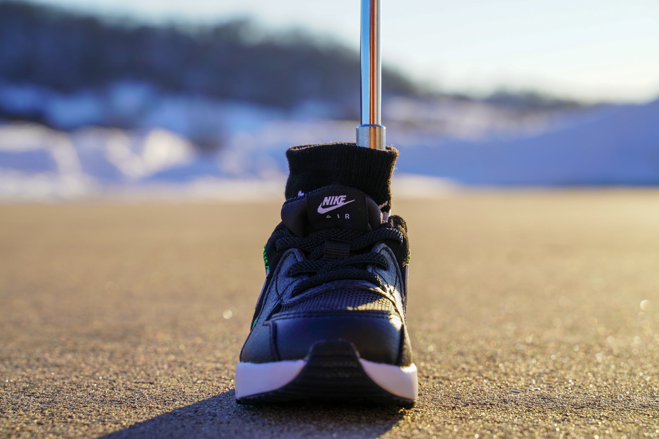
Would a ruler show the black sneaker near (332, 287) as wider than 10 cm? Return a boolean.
False
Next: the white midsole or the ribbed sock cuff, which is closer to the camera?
The white midsole
